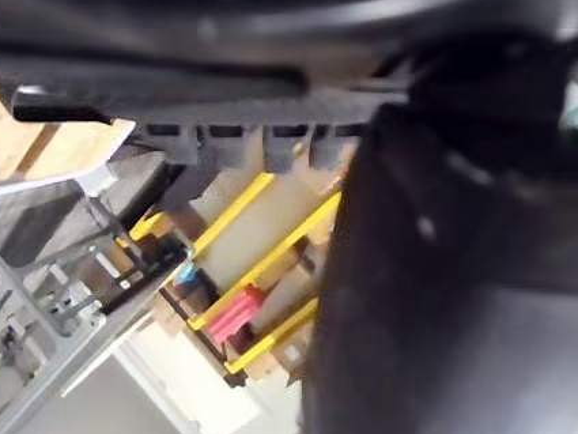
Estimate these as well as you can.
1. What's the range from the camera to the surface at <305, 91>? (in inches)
2.5
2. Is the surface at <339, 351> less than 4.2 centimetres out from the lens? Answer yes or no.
No
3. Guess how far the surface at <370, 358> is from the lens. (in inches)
2.4
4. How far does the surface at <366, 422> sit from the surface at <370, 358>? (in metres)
0.010
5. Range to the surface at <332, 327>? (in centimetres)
6.5
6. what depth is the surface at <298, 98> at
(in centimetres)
6.7
